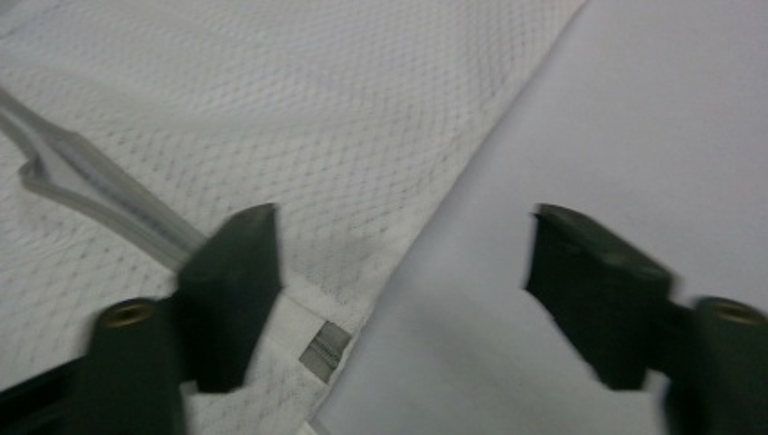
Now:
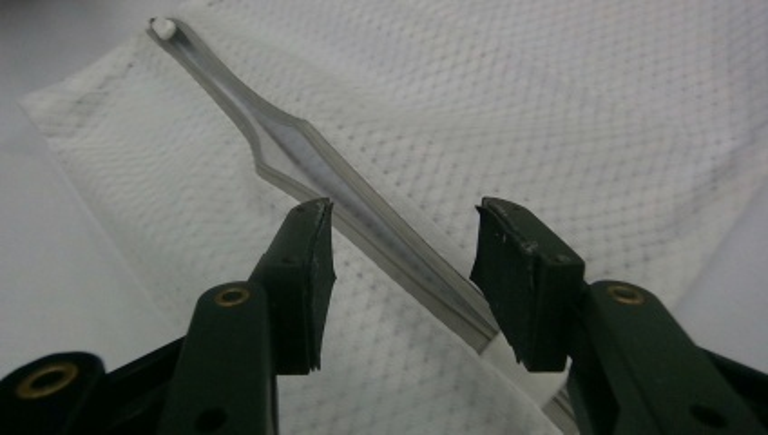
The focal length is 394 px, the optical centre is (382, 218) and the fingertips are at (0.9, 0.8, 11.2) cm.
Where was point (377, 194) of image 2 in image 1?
[147, 191]
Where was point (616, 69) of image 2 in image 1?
[383, 68]
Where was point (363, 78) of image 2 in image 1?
[156, 95]
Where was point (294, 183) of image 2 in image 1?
[68, 194]
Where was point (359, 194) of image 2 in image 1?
[130, 194]
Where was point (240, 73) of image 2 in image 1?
[24, 98]
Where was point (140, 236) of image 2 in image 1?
out of view
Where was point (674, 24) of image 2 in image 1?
[430, 30]
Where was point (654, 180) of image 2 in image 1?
[406, 151]
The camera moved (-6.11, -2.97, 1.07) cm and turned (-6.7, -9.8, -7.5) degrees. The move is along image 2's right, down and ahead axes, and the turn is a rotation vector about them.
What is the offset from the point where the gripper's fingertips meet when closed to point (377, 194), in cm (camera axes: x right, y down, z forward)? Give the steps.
Match in image 1: (147, 191)
Lens distortion: small
Without the rotation = (147, 191) rotated by (6.7, 9.8, 7.5) degrees = (235, 124)
Shift in x = 235 - 377 = -142 px
Pixels from centre = 235 - 382 = -147 px
Depth = (focal length * move right - pixels from centre * move ahead) / shift = (394 * (-6.11) - (-147) * 1.07) / (-142) = (-2407.34 - (-157.29)) / (-142) = -2250.05 / (-142) = 15.8 cm
Right of the camera = (x - centre x) * depth / focal length = (377 - 382) * 15.8 / 394 = -0.2 cm
Down from the camera = (y - centre y) * depth / focal length = (194 - 218) * 15.8 / 394 = -1.0 cm
From the fingertips = (right, down, depth) - fingertips = (-0.2, -1.0, 15.8) - (0.9, 0.8, 11.2) = (-1.1, -1.8, 4.6) cm
Would the fingertips close on that exact spot? no
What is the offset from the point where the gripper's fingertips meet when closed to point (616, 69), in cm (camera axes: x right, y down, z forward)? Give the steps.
Match in image 1: (383, 68)
Lens distortion: small
Without the rotation = (383, 68) rotated by (6.7, 9.8, 7.5) degrees = (477, 15)
Shift in x = 477 - 616 = -139 px
Pixels from centre = 477 - 382 = 95 px
Depth = (focal length * move right - pixels from centre * move ahead) / shift = (394 * (-6.11) - 95 * 1.07) / (-139) = (-2407.34 - 101.65) / (-139) = -2508.99 / (-139) = 18.1 cm
Right of the camera: about 10.9 cm
Down from the camera: about -6.9 cm
From the fingertips = (right, down, depth) - fingertips = (10.9, -6.9, 18.1) - (0.9, 0.8, 11.2) = (10.0, -7.7, 6.9) cm
Would the fingertips close on that exact spot? no
